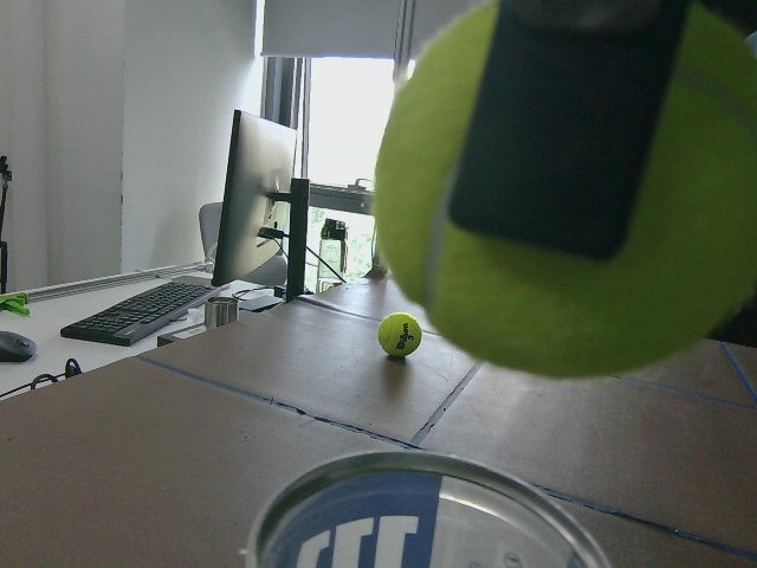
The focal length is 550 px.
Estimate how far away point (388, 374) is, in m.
0.775
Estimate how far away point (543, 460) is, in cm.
58.5
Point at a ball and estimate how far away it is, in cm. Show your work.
Position in the image: (400, 334)
Edges: (385, 320), (414, 349)
Span in pixels = sqrt((414 - 385)^2 + (349 - 320)^2) = 41 px
Physical span ≈ 6.2 cm
Depth = focal length * physical span / span in pixels = 550 * 6.2 / 41 = 83.2 cm
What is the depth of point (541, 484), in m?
0.536
